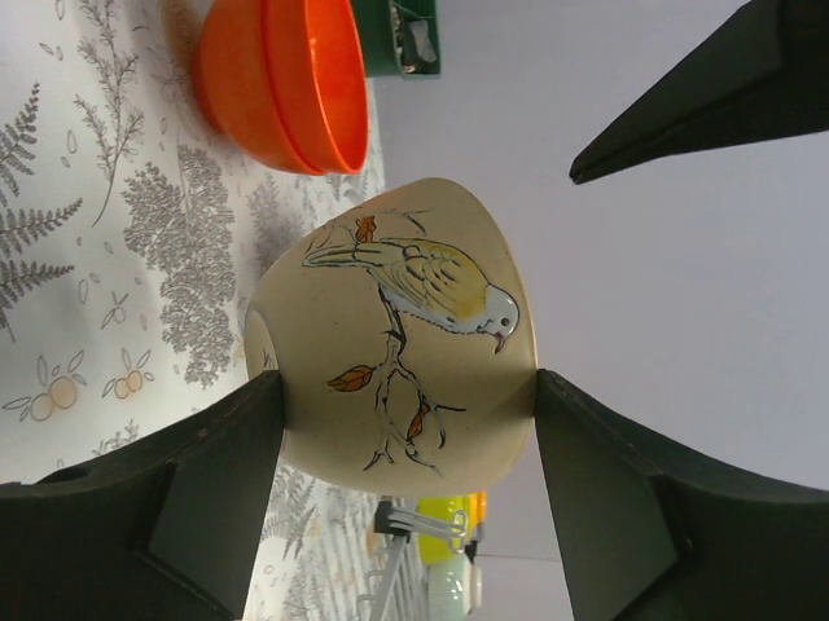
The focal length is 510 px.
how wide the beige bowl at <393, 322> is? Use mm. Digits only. 72
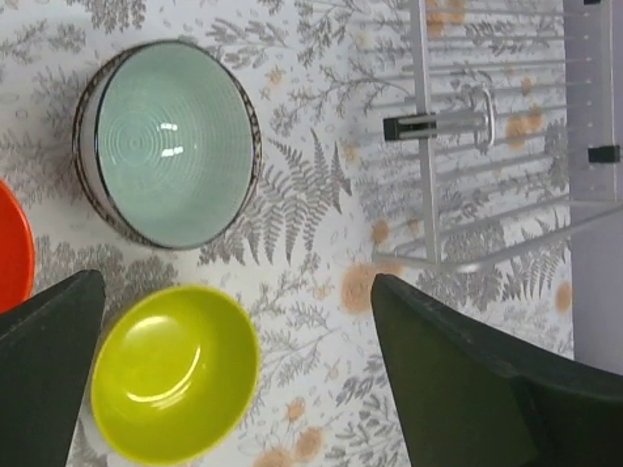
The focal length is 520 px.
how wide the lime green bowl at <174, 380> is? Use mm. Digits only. 112
